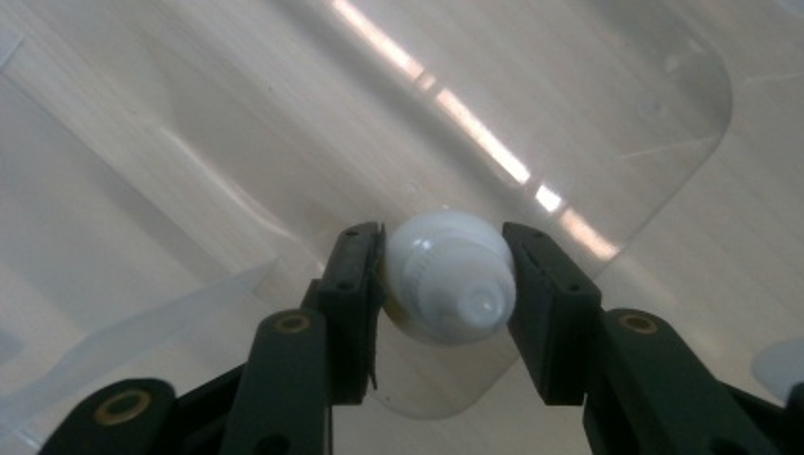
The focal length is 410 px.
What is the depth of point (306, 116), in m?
0.152
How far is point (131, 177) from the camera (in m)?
0.154
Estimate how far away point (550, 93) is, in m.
0.150
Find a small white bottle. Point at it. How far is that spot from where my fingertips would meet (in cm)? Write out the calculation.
Where the fingertips would meet: at (433, 251), depth ≈ 11.2 cm
Small white bottle: at (450, 285), depth ≈ 7.7 cm
Ahead = object depth - fingertip depth = 7.7 - 11.2 = -3.5 cm
Right of the fingertips ≈ 0.0 cm
Down from the fingertips ≈ 0.4 cm
Distance = sqrt(ahead^2 + right^2 + down^2) = sqrt((-3.5)^2 + 0.0^2 + 0.4^2) = 3.5 cm
